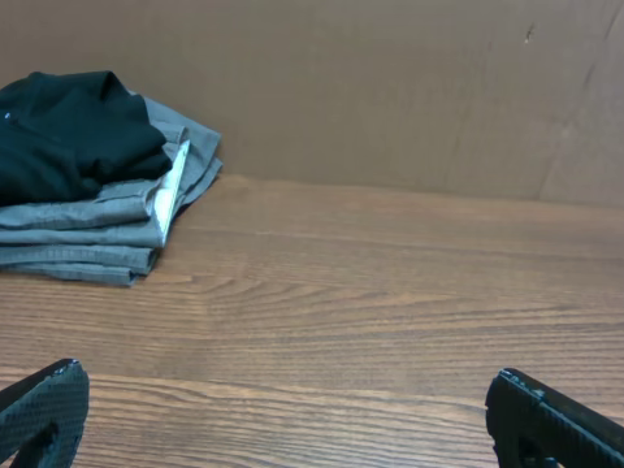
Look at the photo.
How far should the hand move laterally to line up with the fabric at (31, 143) in cm? Count right as positive. -> -24.1
What's the along-axis gap between the gripper tips and the fabric at (31, 143) in cm? -> 31.5
